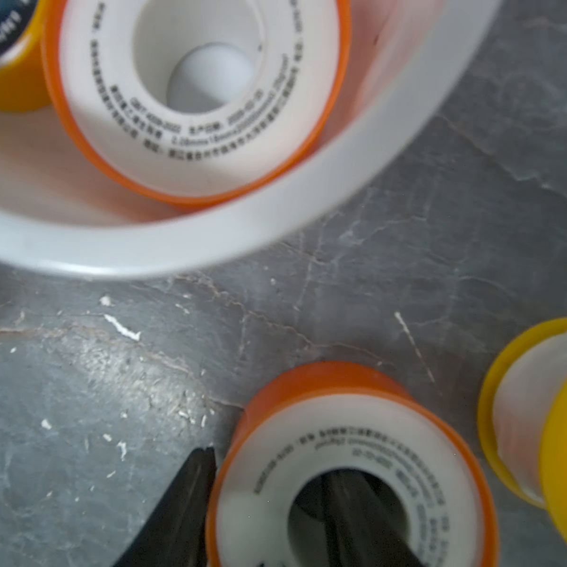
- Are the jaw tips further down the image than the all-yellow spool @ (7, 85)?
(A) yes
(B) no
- (A) yes
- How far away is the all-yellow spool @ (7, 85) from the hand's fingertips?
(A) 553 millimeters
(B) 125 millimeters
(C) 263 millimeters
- (B) 125 millimeters
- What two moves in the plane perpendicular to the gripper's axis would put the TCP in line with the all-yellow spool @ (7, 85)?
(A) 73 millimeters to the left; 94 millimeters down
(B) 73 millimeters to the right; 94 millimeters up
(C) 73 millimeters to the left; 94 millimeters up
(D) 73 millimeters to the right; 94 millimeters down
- (C) 73 millimeters to the left; 94 millimeters up
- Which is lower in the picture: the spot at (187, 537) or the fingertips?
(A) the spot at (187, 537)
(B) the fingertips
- (A) the spot at (187, 537)
